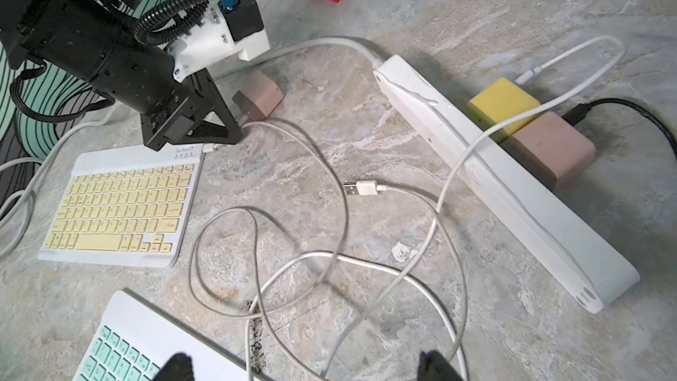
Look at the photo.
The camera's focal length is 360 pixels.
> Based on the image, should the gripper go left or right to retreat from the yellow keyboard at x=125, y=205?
right
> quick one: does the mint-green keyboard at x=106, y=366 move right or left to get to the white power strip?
right
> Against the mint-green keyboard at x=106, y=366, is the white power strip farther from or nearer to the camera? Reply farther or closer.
closer
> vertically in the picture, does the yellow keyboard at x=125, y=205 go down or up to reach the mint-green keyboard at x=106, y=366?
down
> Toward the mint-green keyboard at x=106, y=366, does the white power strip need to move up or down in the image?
down
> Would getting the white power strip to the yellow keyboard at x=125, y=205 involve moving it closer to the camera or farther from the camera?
farther
